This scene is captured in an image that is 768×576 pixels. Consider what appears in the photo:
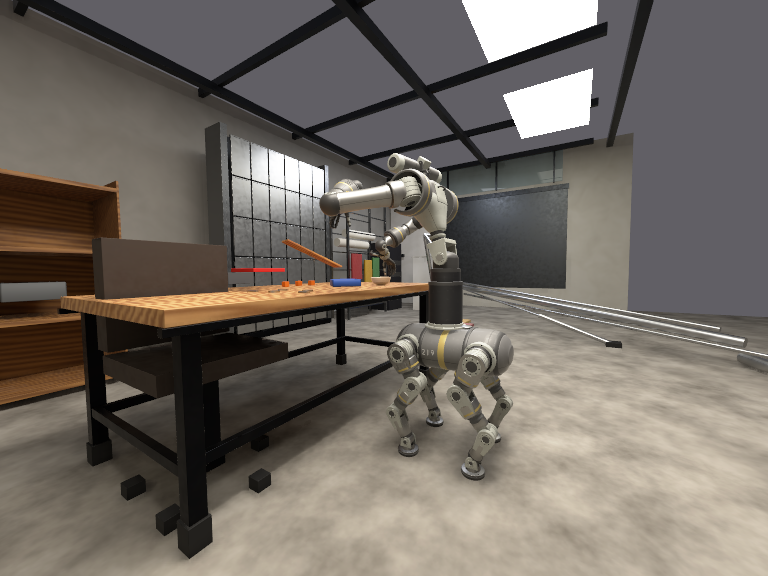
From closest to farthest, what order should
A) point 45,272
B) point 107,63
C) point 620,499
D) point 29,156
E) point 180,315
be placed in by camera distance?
point 180,315 < point 620,499 < point 45,272 < point 29,156 < point 107,63

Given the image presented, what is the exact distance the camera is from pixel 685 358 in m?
2.900

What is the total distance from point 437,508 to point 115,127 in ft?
15.309

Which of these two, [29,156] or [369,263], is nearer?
[29,156]

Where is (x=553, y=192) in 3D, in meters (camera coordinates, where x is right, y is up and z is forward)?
(3.444, 1.940, 6.273)

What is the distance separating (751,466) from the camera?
4.324 feet

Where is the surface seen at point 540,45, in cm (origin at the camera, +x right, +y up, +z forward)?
(171.3, 265.4, 337.8)

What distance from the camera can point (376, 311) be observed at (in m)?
6.453

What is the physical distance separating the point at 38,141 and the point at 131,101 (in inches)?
40.46

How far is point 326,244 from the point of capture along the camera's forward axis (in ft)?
16.426

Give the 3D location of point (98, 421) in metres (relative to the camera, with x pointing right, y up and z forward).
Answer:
(-1.270, -0.594, 1.373)

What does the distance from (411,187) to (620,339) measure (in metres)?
3.782

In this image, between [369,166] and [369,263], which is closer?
[369,263]

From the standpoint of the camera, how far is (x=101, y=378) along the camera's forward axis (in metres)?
1.379

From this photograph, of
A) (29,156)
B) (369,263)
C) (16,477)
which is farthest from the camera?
(369,263)

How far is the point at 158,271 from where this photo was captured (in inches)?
50.80

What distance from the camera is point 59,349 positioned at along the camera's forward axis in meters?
2.481

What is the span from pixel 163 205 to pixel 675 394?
17.351 feet

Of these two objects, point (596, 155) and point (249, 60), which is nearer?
point (249, 60)

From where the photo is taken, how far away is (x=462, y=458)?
4.568 ft

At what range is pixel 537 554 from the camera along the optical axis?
3.019ft

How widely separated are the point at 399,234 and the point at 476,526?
143.9cm

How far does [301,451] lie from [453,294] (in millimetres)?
1025
